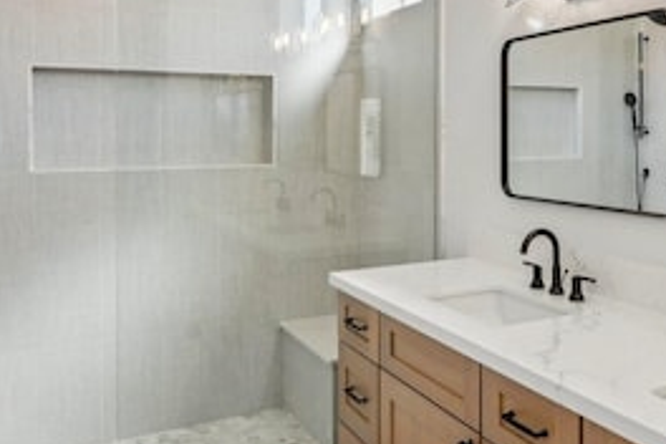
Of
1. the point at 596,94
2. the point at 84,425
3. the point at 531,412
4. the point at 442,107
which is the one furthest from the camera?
the point at 84,425

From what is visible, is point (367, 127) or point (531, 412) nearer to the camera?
point (531, 412)

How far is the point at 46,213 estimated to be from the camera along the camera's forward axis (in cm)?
333

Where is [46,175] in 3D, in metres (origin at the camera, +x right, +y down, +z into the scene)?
(-1.12, -0.22, 3.31)

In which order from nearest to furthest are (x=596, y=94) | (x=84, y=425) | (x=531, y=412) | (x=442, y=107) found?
1. (x=531, y=412)
2. (x=596, y=94)
3. (x=442, y=107)
4. (x=84, y=425)

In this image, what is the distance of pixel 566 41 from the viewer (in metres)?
2.16

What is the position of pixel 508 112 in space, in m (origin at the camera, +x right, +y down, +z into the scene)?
(0.63, -0.39, 2.49)

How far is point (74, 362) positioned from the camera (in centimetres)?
343

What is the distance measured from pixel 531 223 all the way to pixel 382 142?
90 cm

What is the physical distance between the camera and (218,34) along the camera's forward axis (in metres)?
3.08

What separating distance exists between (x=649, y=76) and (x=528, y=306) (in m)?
0.78

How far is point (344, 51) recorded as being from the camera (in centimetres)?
306

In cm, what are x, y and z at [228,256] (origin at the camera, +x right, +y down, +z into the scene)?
(-39, 12, 316)

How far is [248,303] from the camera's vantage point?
3.24m

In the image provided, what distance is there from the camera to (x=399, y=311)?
2.05 metres

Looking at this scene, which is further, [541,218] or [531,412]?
[541,218]

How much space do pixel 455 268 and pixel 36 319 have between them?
5.85 ft

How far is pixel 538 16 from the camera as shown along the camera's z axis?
229cm

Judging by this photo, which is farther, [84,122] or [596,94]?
[84,122]

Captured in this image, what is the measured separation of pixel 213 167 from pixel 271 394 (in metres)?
1.03

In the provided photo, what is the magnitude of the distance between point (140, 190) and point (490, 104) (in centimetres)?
141

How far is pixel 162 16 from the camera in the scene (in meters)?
3.06

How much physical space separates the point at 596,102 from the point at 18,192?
7.78 ft
